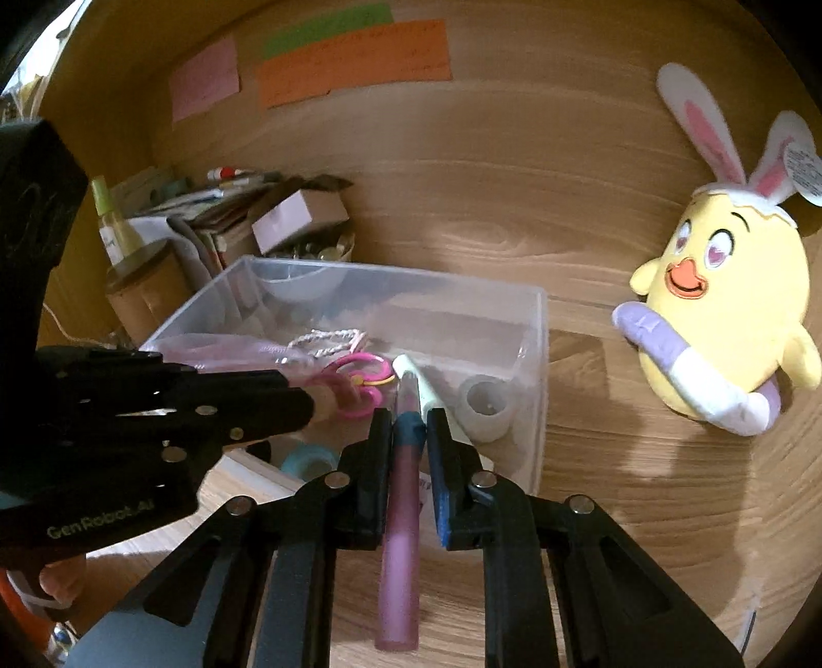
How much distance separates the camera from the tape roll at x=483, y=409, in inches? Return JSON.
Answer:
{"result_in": 7.5}
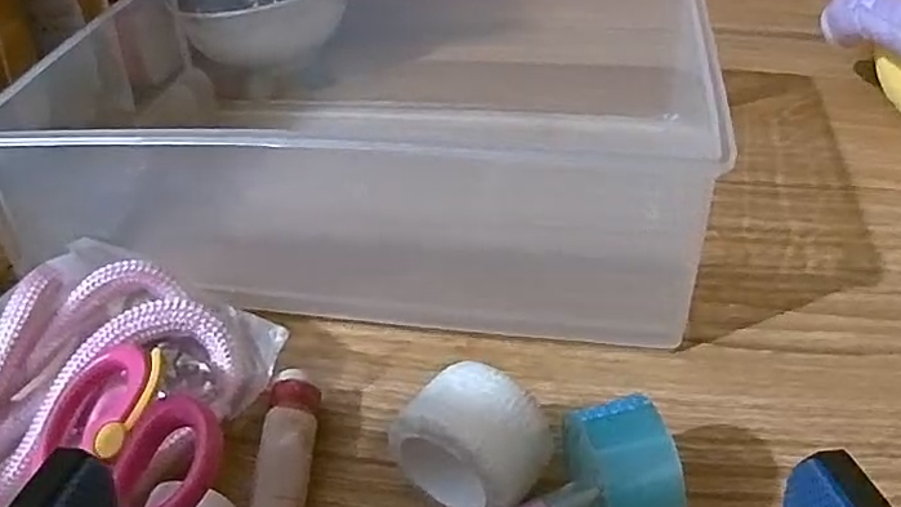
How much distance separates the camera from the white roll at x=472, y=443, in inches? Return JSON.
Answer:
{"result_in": 7.1}
